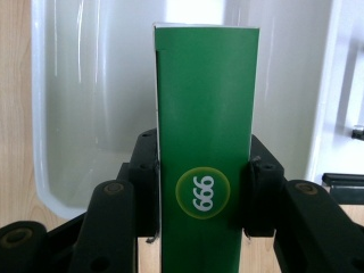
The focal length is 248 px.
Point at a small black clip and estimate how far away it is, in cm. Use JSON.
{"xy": [348, 188], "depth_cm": 28.2}
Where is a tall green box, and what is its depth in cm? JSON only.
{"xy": [206, 131], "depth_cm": 7.8}
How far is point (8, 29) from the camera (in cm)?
23.4
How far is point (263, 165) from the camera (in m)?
0.079
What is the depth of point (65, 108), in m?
0.253
